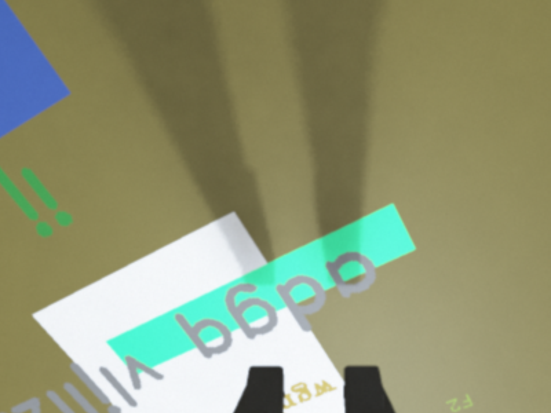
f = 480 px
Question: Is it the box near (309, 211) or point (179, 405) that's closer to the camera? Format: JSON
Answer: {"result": "box near (309, 211)"}

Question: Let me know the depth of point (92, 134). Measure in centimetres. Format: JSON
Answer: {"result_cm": 9.1}

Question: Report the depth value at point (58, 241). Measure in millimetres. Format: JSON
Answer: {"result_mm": 100}

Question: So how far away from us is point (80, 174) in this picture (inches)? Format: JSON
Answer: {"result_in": 3.7}

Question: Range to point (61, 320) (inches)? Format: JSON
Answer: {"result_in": 4.2}

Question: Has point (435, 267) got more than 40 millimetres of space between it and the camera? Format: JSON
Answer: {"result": true}

